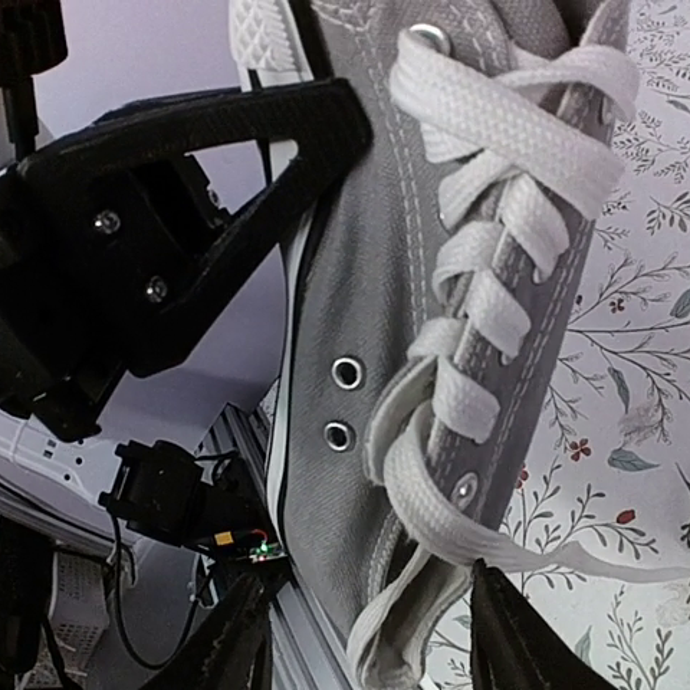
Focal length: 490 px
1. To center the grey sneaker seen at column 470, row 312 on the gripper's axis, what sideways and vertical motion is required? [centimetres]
1.6cm to the right and 5.8cm up
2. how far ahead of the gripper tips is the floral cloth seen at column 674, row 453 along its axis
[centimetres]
approximately 11.6cm
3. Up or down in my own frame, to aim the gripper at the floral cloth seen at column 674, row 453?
down
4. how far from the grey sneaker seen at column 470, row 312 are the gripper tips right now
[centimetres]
approximately 6.1cm
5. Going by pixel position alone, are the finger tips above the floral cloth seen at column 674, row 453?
no
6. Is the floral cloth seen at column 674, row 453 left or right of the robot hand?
right
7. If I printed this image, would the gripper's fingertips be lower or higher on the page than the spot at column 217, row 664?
higher
